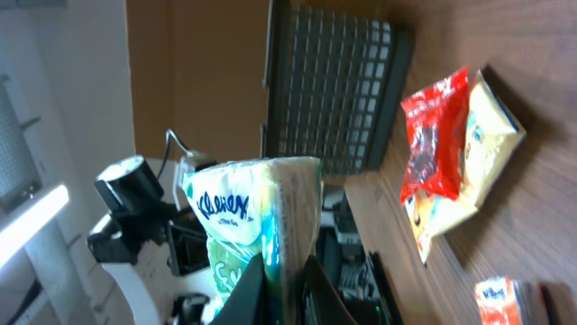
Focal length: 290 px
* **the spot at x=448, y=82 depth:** 36.4 cm.
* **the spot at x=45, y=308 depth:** 209.5 cm.
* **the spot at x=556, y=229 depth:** 24.2 cm.
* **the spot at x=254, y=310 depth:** 6.2 cm.
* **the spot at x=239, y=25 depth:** 79.1 cm.
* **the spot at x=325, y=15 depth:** 53.6 cm.
